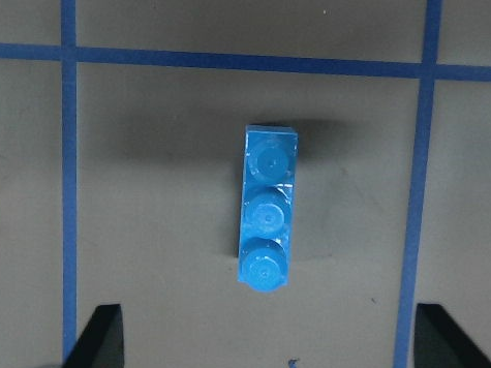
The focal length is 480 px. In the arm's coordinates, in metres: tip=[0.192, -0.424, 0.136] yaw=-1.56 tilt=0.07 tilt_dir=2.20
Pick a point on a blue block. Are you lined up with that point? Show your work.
Blue block: pixel (266, 208)
Spot straight below the gripper: (268, 217)
Error right in the image ≈ -0.001 m
Error up in the image ≈ 0.005 m
Image right, in the arm's axes = (cos(yaw), sin(yaw)) = (cos(-1.56), sin(-1.56)) = (0.011, -1.000)
Image up, in the arm's axes = (-sin(yaw), cos(yaw)) = (1.000, 0.011)
Move = error right × image right + error up × image up = -0.001 × (0.011, -1.000) + 0.005 × (1.000, 0.011) = (0.005, 0.001) m
New position = tip + move = (0.192, -0.424) + (0.005, 0.001) = (0.197, -0.423) m
Length of the move = √(0.005² + 0.001²) = 0.005 m
Lined up (within 0.02 m)? 0.005 < 0.02, so yes
